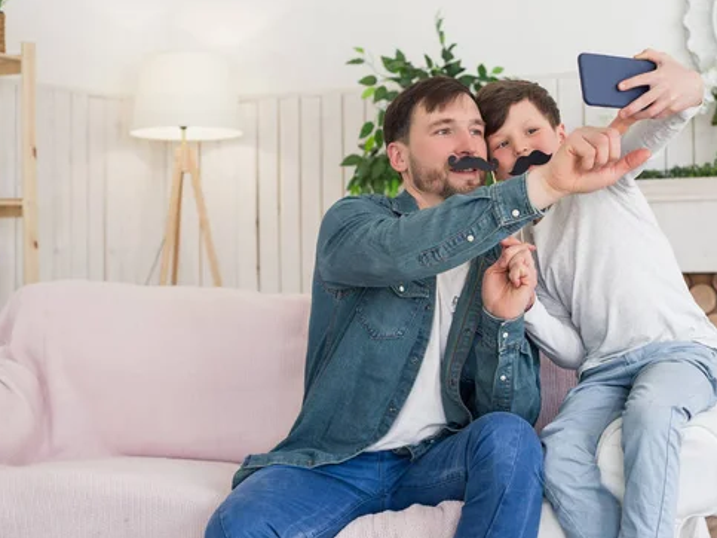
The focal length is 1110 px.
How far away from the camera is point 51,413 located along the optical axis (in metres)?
2.53

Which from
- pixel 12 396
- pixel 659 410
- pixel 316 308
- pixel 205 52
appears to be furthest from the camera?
pixel 205 52

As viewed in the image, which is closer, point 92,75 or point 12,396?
point 12,396

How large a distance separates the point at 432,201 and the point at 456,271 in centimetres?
14

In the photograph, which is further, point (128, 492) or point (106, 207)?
point (106, 207)

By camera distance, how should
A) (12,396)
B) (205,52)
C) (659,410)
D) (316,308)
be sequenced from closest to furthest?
1. (659,410)
2. (316,308)
3. (12,396)
4. (205,52)

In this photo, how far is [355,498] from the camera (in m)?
1.89

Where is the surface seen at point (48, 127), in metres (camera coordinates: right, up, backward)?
(-1.18, 0.54, -4.21)

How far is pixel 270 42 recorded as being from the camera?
4.51 metres

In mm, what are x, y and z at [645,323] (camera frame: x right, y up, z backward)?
(507, -96, -1959)

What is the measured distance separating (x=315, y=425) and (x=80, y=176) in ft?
8.71

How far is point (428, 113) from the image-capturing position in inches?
80.7

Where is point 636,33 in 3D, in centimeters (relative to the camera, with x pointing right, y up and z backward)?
(96, 81, -382)

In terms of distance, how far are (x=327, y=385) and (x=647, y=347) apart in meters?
0.57

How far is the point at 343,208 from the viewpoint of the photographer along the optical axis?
1.95 m

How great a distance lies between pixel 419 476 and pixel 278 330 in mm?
701

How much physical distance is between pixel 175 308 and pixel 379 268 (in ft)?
3.14

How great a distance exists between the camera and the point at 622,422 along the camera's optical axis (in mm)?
1774

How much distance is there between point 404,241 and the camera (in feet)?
5.75

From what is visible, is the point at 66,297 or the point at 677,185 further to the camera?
the point at 677,185

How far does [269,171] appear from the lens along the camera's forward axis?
14.8 feet

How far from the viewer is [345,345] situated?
77.4 inches

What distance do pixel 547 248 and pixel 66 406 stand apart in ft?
3.80
